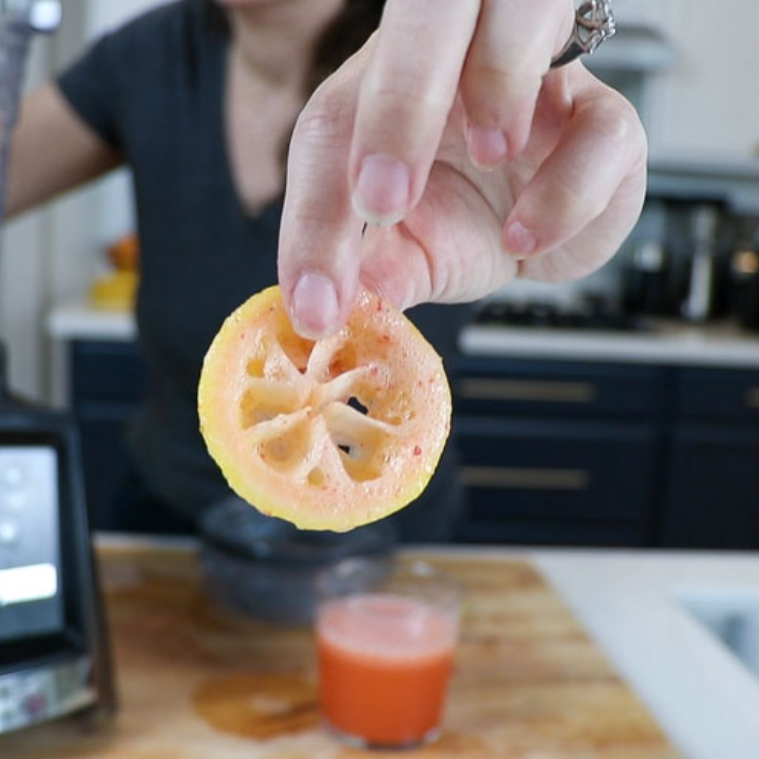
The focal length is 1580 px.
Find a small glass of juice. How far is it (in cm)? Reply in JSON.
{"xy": [386, 654], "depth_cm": 76.3}
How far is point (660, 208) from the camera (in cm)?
228.6
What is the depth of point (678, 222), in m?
2.246
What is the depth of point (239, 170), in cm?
108.3
